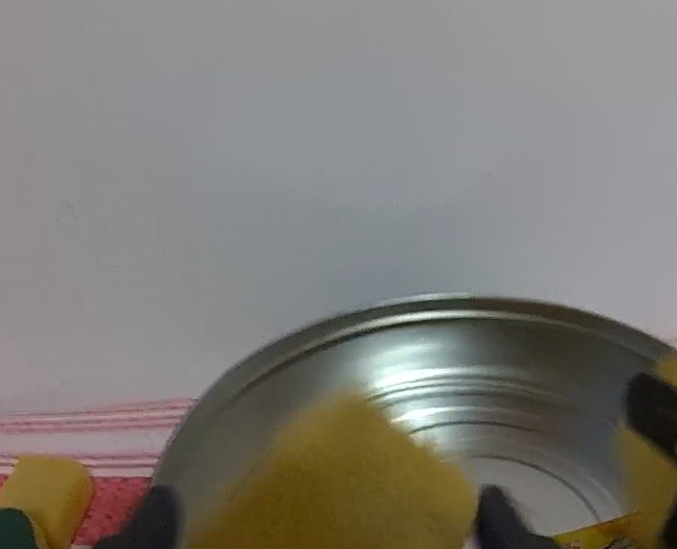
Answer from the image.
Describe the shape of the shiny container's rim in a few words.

Round and curved

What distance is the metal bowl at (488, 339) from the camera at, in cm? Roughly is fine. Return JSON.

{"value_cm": 24}

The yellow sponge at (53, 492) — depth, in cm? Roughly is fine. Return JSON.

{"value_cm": 19}

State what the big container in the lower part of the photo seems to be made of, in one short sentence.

It seems to be made of shiny metal.

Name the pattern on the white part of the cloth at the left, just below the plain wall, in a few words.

Thin pink or red stripes

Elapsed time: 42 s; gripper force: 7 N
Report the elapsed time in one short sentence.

The elapsed time is 42 s.

